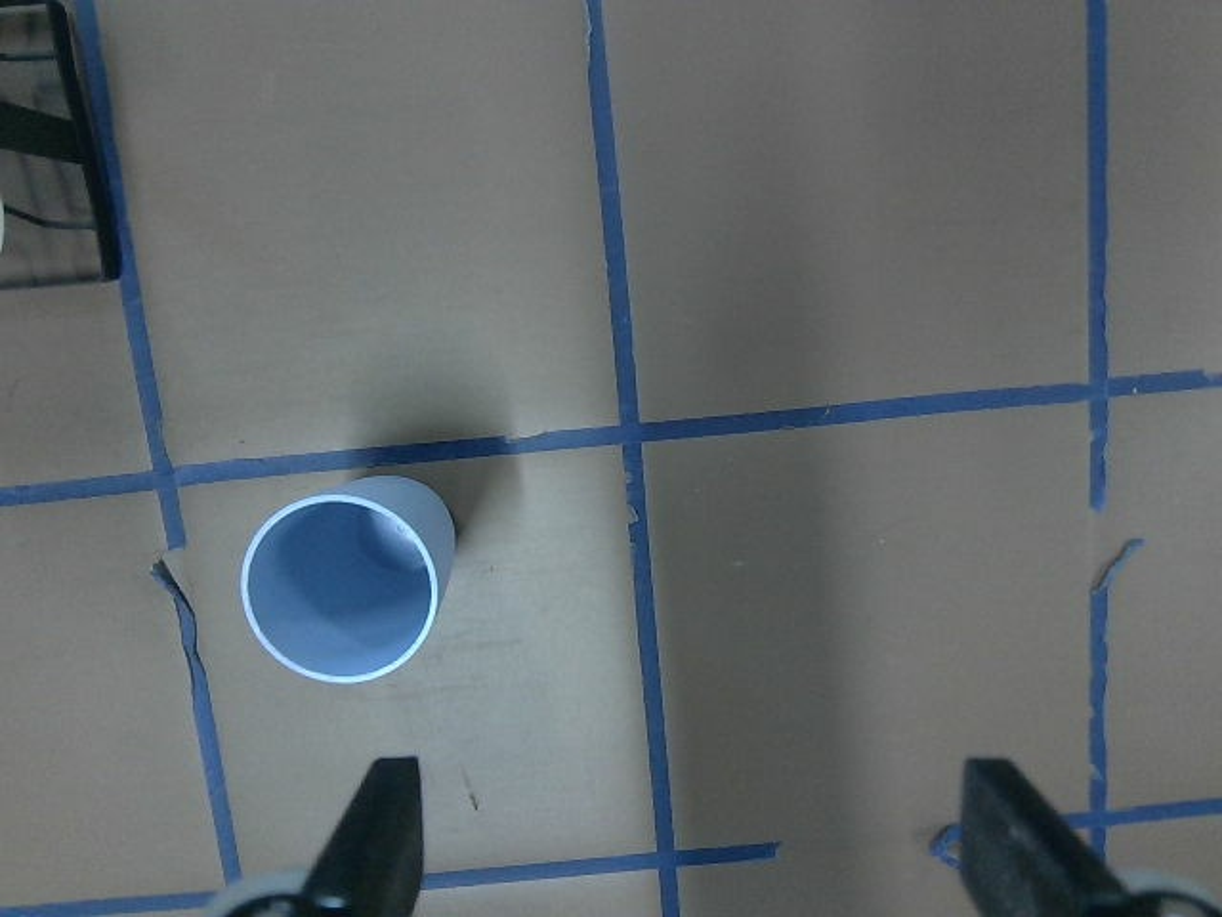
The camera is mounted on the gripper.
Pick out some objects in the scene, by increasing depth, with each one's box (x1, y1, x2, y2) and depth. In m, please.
black metal frame: [0, 0, 122, 281]; 0.419 m
light blue cup: [241, 476, 454, 684]; 0.435 m

